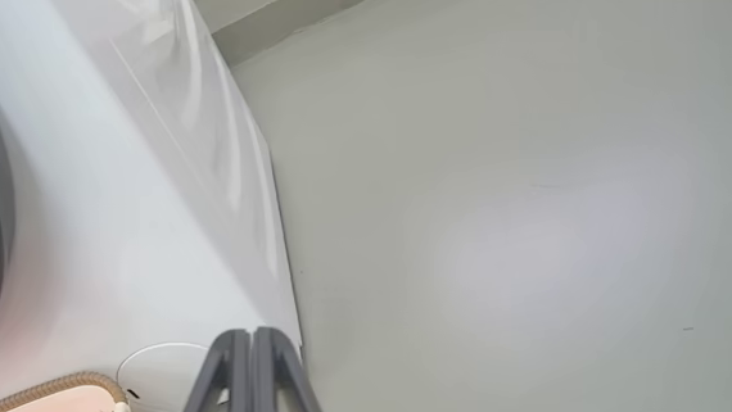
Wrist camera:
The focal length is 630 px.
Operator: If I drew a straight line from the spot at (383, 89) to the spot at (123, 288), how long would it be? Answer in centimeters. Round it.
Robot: 62 cm.
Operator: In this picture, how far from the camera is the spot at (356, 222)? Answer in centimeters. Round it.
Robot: 81 cm.
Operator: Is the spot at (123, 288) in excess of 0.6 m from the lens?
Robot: Nope.
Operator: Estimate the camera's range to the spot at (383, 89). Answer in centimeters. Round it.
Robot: 102 cm.
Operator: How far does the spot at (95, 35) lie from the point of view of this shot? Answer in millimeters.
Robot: 409 mm.
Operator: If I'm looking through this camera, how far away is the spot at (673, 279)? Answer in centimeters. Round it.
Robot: 62 cm.
